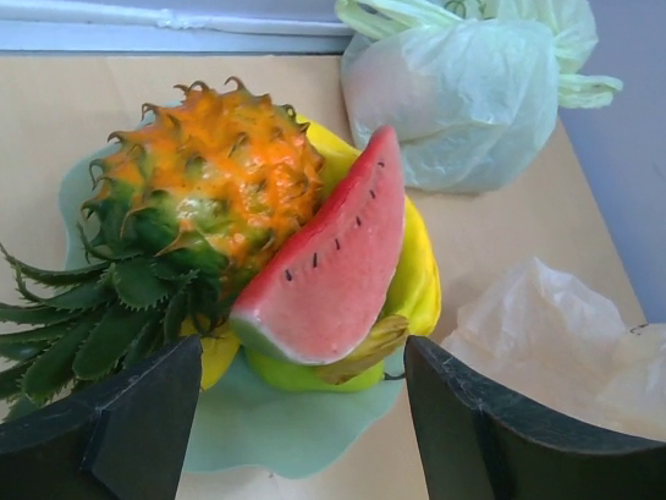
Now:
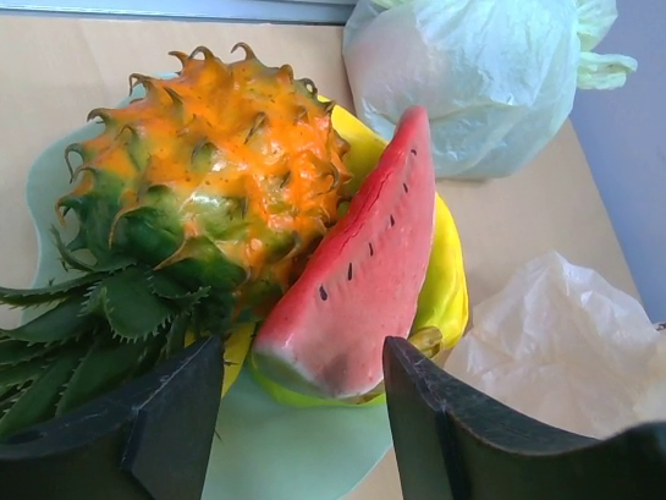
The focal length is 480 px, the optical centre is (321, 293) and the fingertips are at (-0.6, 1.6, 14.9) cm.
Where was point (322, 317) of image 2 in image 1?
[286, 294]
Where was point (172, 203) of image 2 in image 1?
[171, 204]
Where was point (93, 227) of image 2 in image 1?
[110, 226]
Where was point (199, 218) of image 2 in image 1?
[192, 216]
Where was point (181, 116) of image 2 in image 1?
[180, 136]
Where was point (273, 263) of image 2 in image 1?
[253, 254]
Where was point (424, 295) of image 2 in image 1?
[395, 289]
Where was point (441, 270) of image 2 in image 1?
[412, 268]
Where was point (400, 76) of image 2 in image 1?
[388, 99]
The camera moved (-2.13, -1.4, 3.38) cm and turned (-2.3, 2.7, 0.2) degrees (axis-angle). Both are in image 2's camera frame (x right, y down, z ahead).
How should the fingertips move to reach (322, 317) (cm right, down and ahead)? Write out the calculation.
Match in image 1: (286, 294)
Lens distortion: small
Corrected for the turn = (286, 294) rotated by (2.3, -2.7, -0.2) degrees = (263, 275)
Disparity in x = 263 − 322 = -59 px
Pixels from centre = 263 − 321 = -58 px
Depth = (focal length × move right − pixels from centre × move ahead) ÷ disparity = (480 × (-2.13) − (-58) × 3.38) ÷ (-59) = (-1022.4 − (-196.04)) ÷ (-59) = -826.36 ÷ (-59) = 14.0 cm
Right of the camera = (x − centre x) × depth ÷ focal length = (322 − 321) × 14.0 ÷ 480 = 0.0 cm
Down from the camera = (y − centre y) × depth ÷ focal length = (317 − 293) × 14.0 ÷ 480 = 0.7 cm
Offset = (right, down, depth) − fingertips = (0.0, 0.7, 14.0) − (-0.6, 1.6, 14.9) = (0.6, -0.9, -0.9) cm
If I closed now, would that point be between the fingertips? maybe
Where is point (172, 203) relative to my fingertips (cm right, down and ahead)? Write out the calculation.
Match in image 1: (171, 204)
Lens distortion: small
Corrected for the turn = (171, 204) rotated by (2.3, -2.7, -0.2) degrees = (144, 183)
Disparity in x = 144 − 172 = -28 px
Pixels from centre = 144 − 321 = -177 px
Depth = (focal length × move right − pixels from centre × move ahead) ÷ disparity = (480 × (-2.13) − (-177) × 3.38) ÷ (-28) = (-1022.4 − (-598.26)) ÷ (-28) = -424.14 ÷ (-28) = 15.1 cm
Right of the camera = (x − centre x) × depth ÷ focal length = (172 − 321) × 15.1 ÷ 480 = -4.7 cm
Down from the camera = (y − centre y) × depth ÷ focal length = (203 − 293) × 15.1 ÷ 480 = -2.8 cm
Offset = (right, down, depth) − fingertips = (-4.7, -2.8, 15.1) − (-0.6, 1.6, 14.9) = (-4.1, -4.4, 0.2) cm
If I closed now, would that point be between the fingertips? no
